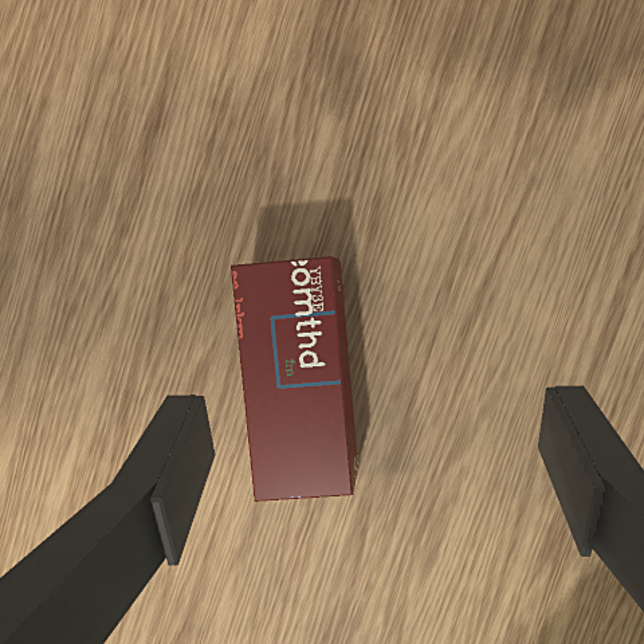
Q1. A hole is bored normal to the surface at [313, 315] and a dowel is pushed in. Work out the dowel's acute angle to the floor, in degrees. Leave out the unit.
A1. 90

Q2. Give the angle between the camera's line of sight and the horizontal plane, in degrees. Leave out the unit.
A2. 82

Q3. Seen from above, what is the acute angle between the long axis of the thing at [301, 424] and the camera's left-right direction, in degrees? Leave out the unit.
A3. 85

